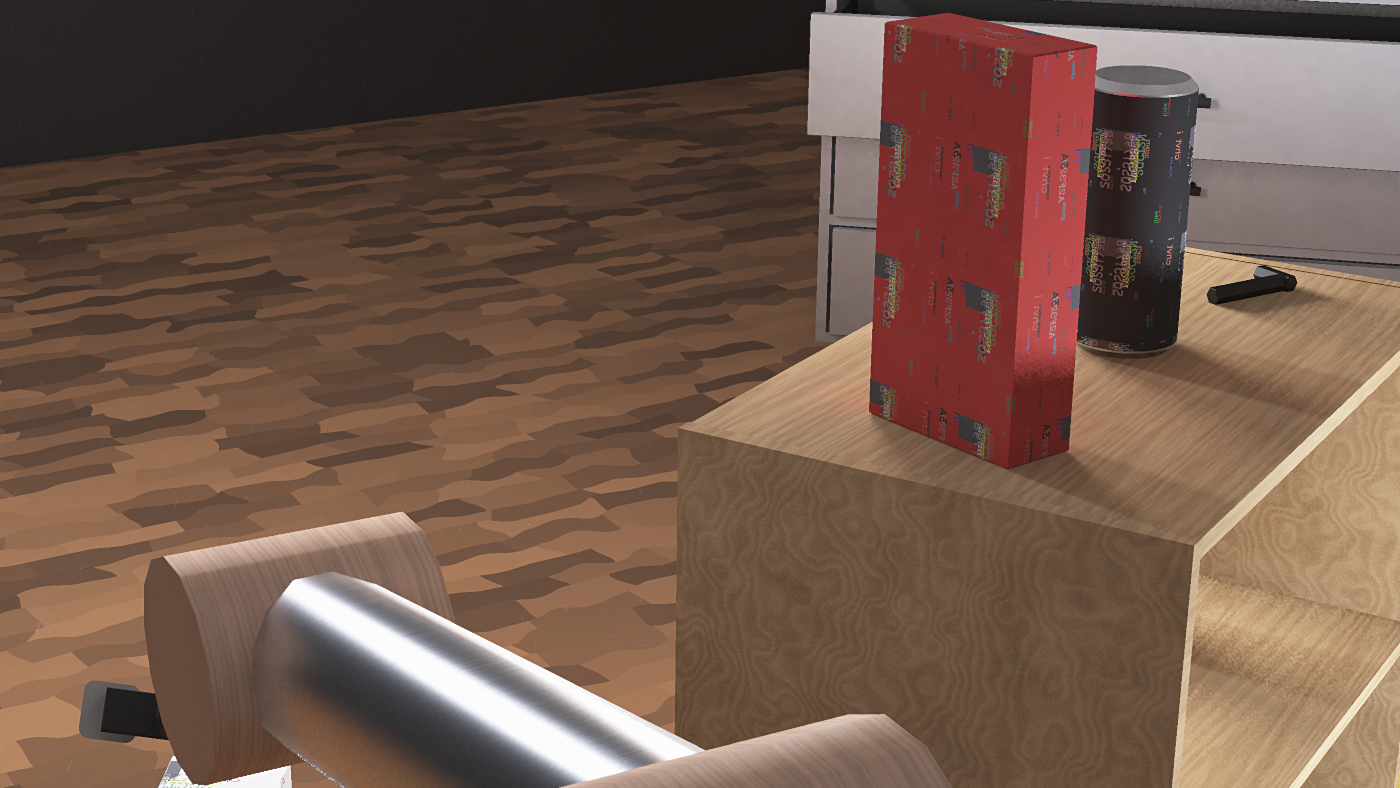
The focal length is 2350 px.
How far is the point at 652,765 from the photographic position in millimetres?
724

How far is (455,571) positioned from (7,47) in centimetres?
179.8

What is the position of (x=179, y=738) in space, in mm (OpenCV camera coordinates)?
(-235, 156, 1062)

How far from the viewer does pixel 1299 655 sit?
126.2cm

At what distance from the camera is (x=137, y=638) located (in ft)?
7.049

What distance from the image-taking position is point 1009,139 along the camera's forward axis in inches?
37.53

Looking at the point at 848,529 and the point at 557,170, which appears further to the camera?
the point at 557,170

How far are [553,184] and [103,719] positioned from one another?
2.584 metres

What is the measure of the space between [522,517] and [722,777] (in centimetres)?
173.9

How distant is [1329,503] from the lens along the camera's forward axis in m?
1.307

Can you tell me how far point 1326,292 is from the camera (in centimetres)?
124.2

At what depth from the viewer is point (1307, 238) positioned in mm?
2803

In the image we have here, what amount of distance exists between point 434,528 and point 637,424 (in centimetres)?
37.0

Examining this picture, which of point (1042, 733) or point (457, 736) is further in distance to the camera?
point (1042, 733)

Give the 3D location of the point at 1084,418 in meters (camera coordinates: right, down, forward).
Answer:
(0.173, 0.011, 1.055)

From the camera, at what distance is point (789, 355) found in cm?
293.3

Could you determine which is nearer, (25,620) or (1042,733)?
(1042,733)

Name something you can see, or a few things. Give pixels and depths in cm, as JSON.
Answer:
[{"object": "hex key", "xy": [1253, 287], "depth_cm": 122.8}, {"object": "box", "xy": [980, 234], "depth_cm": 97.7}]
